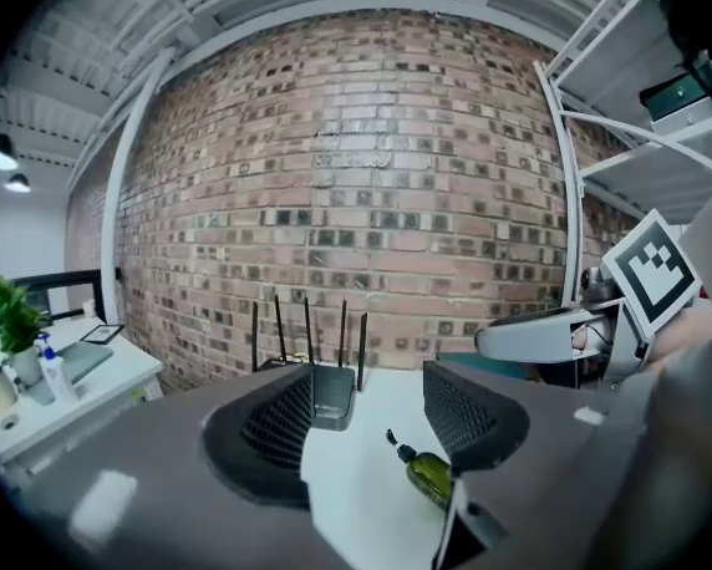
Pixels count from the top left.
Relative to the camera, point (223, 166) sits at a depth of 55.5 cm.
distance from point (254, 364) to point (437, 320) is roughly 51.6 cm
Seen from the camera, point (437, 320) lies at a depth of 51.3 cm.
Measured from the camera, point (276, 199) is 53.8 cm away.
